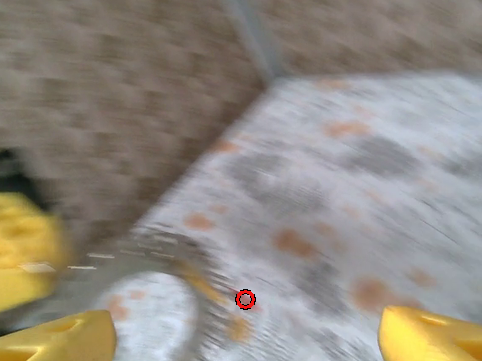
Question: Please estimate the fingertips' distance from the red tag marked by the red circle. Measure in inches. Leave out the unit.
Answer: 13.8

